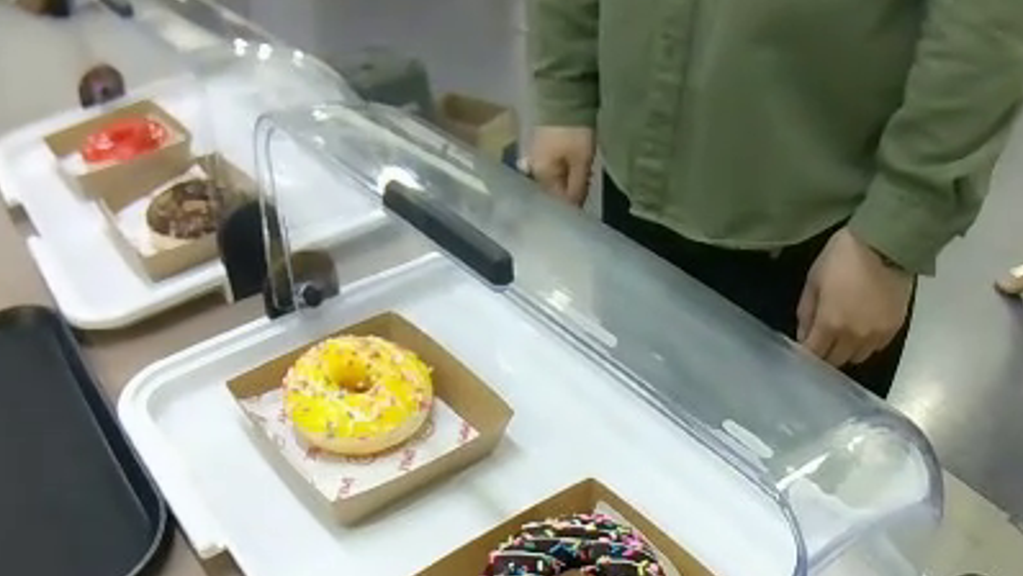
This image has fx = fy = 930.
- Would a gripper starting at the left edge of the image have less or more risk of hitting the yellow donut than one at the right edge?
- More.
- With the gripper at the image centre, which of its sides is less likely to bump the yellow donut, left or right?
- Right.
